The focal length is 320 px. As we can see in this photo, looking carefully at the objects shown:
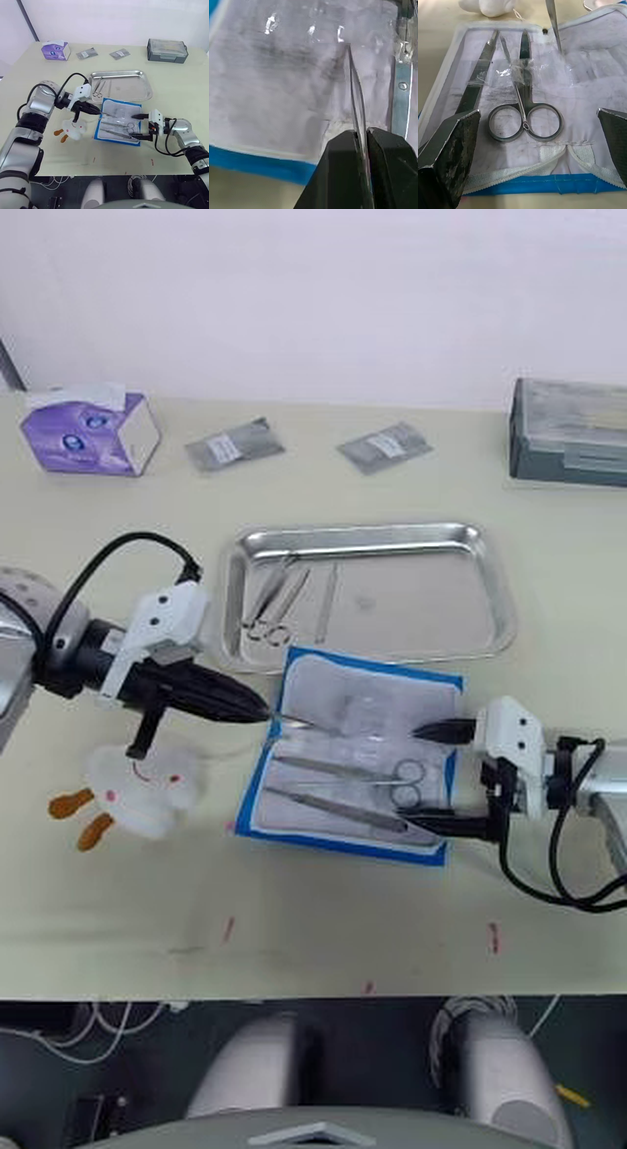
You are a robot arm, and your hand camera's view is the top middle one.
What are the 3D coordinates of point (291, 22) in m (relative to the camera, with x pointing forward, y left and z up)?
(0.147, 0.010, 0.037)

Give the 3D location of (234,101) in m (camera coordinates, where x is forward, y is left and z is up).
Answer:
(0.125, 0.030, 0.001)

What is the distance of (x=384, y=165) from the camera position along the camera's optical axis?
70 mm

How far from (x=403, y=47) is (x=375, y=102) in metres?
0.031

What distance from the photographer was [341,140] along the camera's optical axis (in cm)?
8.5

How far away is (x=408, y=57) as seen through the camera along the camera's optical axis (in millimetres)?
137

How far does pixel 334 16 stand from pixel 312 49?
2.3cm

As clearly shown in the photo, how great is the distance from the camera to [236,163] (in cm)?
10.9

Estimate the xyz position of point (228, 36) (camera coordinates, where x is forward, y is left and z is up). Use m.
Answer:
(0.141, 0.037, 0.029)

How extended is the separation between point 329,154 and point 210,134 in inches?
2.17

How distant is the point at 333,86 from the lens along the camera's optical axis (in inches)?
5.18

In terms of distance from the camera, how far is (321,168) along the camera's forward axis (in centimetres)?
7.5

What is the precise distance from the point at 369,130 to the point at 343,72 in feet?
0.153

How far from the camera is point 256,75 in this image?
0.132 m

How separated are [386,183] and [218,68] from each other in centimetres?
9.1

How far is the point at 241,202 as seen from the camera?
116 mm

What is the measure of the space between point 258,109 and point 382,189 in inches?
2.68

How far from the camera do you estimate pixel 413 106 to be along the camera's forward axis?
0.126 meters
